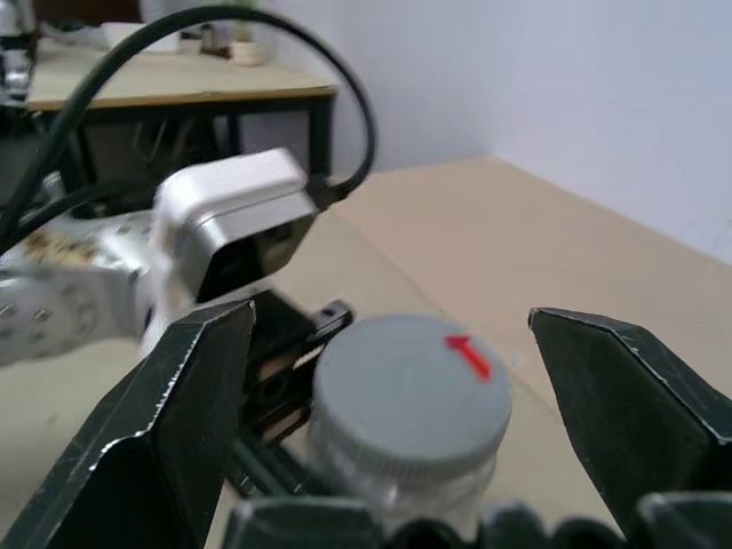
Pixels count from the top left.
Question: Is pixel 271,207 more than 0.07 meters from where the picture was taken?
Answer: yes

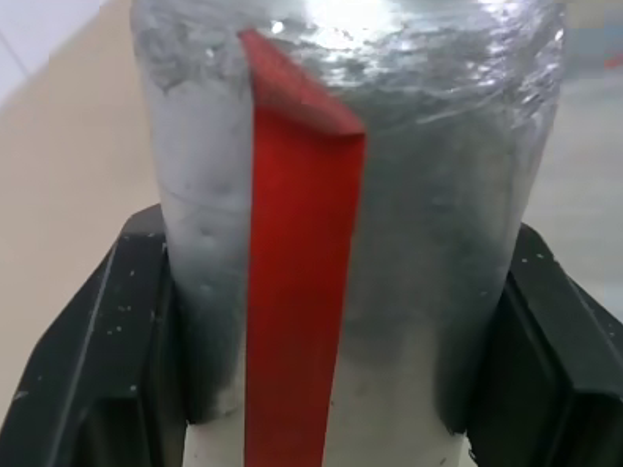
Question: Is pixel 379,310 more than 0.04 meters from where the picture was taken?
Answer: yes

